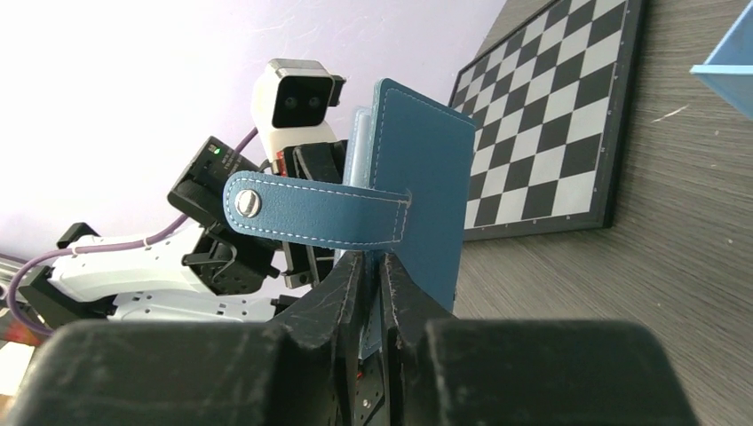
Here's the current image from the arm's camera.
In the pointing direction, the distance still to close between the jaws and the blue tray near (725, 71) is 8.7 cm.
In the photo, the blue tray is found to the right of the gripper.
